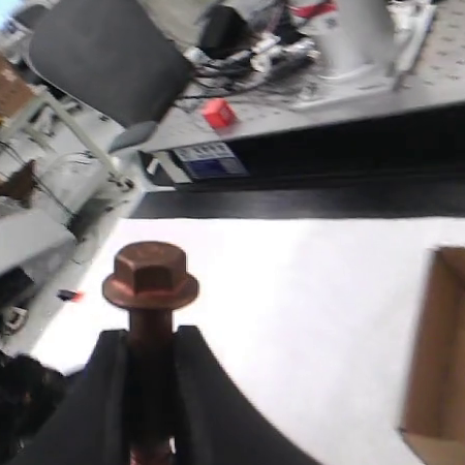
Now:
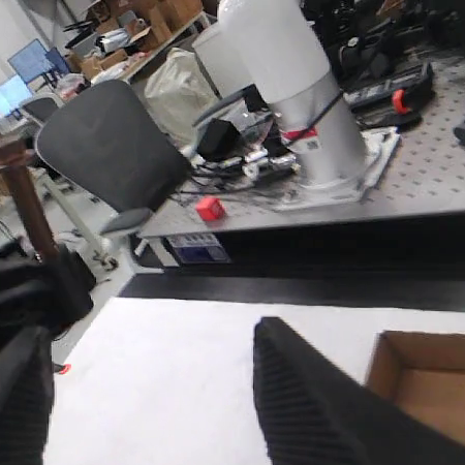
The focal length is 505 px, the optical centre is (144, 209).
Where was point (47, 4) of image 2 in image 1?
out of view
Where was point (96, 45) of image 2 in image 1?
out of view
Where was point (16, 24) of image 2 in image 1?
out of view
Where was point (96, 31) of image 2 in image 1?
out of view
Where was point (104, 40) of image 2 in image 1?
out of view
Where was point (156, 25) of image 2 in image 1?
out of view
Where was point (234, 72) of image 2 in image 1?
out of view
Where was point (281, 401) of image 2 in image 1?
on the gripper
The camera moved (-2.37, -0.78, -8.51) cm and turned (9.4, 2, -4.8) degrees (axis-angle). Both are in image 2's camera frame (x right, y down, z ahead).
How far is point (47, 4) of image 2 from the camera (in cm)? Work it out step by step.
Match in image 1: out of view, so can't triangulate
Depth by eye ≈ 547.2 cm
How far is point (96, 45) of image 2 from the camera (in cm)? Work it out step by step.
Match in image 1: out of view, so can't triangulate
Depth by eye ≈ 447.4 cm
